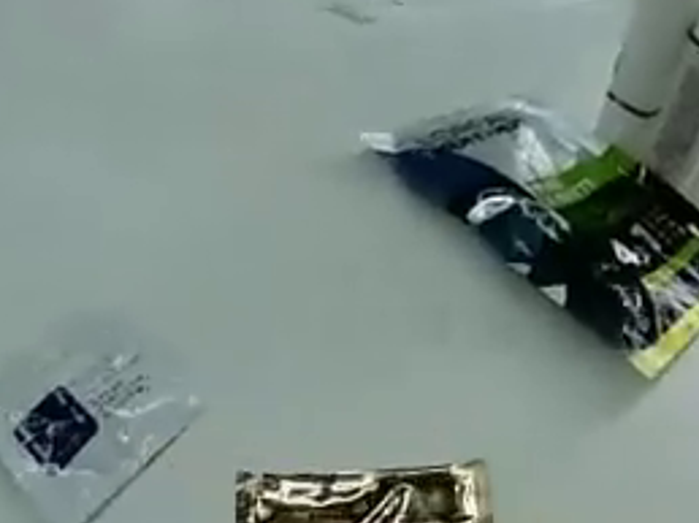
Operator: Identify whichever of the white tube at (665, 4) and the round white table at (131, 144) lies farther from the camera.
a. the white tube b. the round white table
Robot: b
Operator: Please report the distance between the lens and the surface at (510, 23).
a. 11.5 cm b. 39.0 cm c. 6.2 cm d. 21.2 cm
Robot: b
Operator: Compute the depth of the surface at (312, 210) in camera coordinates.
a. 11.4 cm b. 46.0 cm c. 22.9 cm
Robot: c
